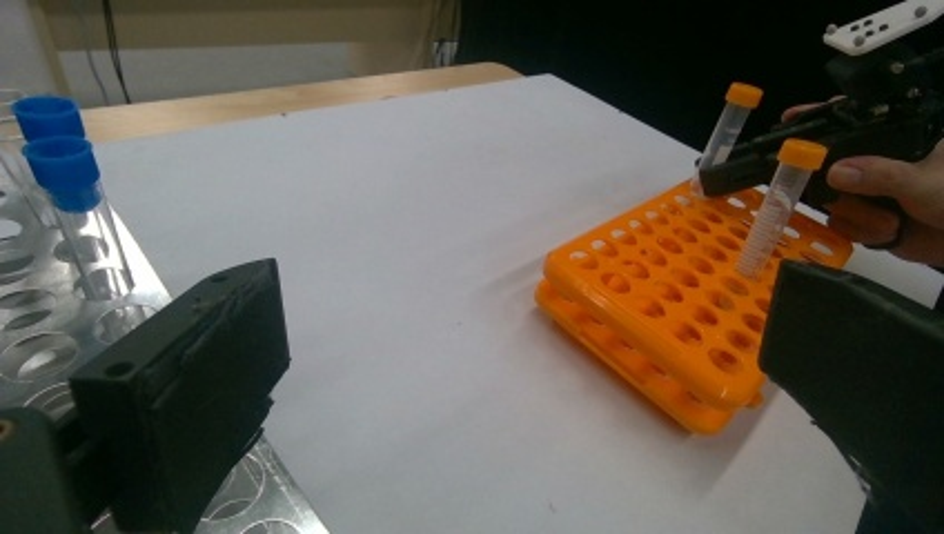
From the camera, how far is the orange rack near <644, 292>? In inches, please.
Around 10.5 inches.
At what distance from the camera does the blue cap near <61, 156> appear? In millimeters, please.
Around 147 millimeters.
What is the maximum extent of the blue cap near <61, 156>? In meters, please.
Around 0.023 meters.
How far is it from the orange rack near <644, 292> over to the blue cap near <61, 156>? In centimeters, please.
Around 25.8 centimeters.
